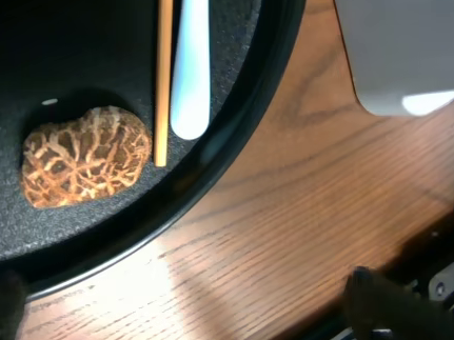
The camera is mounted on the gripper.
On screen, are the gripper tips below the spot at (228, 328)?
No.

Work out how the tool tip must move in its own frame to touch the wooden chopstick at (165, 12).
0.9 centimeters left, 6.6 centimeters up, 11.3 centimeters forward.

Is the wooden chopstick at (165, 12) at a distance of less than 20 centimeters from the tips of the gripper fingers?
Yes.

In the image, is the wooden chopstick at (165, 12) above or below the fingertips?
Above.

